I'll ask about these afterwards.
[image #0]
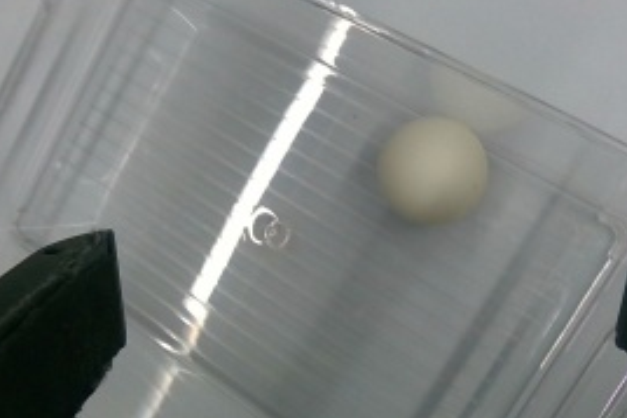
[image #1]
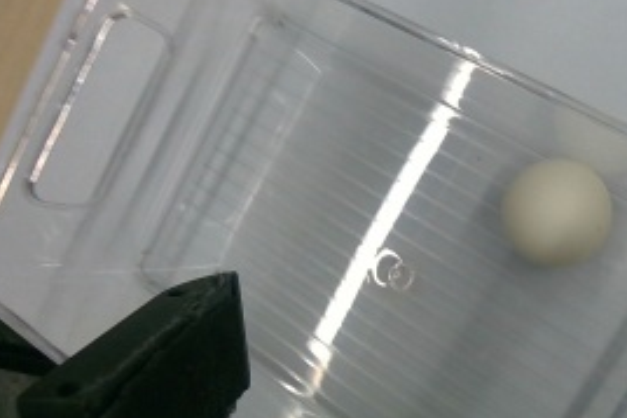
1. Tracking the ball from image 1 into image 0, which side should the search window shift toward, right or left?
left
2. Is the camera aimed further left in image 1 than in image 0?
yes
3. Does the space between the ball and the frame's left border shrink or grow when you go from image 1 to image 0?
shrink
